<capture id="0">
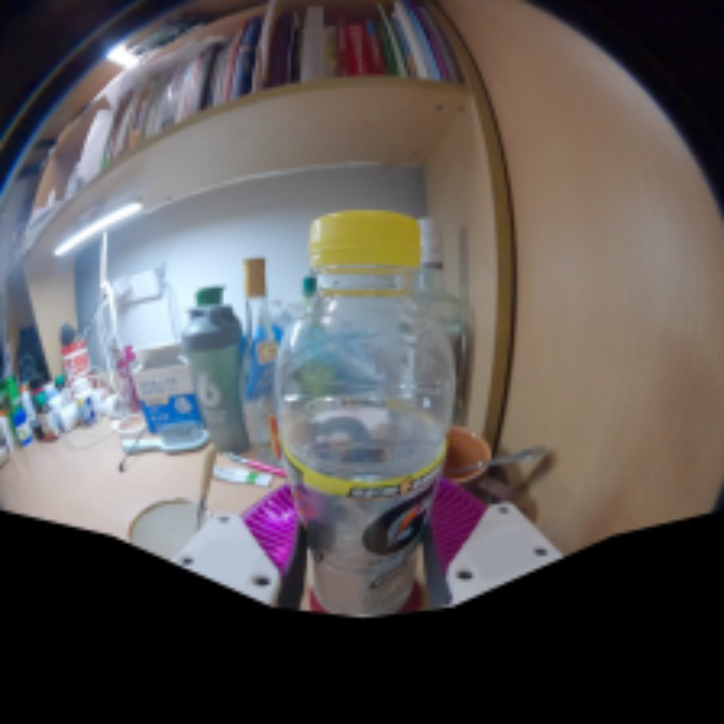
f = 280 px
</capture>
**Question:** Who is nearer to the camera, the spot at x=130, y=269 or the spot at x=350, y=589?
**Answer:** the spot at x=350, y=589

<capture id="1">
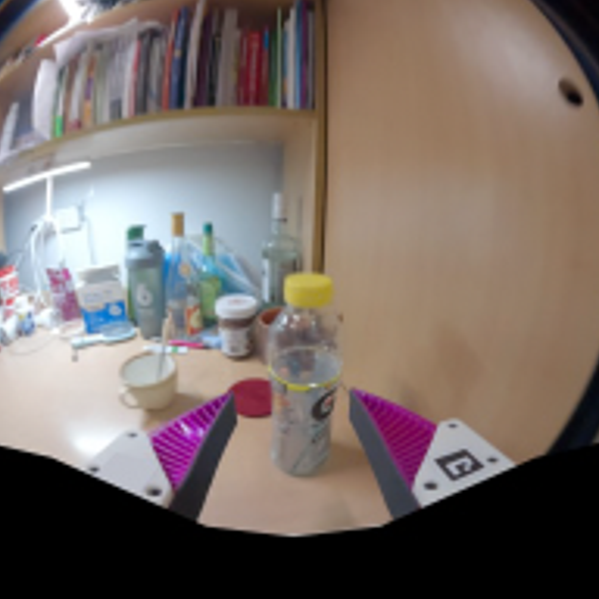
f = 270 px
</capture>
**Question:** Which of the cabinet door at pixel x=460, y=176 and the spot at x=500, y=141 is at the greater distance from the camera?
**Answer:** the cabinet door at pixel x=460, y=176

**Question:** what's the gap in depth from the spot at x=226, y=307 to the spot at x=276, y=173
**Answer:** approx. 27.6 centimeters

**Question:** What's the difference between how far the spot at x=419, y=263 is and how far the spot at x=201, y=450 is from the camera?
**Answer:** approx. 17.9 centimeters

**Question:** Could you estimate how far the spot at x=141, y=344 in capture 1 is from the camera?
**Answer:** approx. 54.0 centimeters

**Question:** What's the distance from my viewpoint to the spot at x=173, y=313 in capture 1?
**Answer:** approx. 55.4 centimeters

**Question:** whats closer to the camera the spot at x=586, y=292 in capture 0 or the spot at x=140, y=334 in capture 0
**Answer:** the spot at x=586, y=292 in capture 0

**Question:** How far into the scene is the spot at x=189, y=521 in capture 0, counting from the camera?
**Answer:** approx. 19.4 centimeters

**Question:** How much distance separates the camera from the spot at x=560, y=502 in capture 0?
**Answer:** approx. 16.4 centimeters

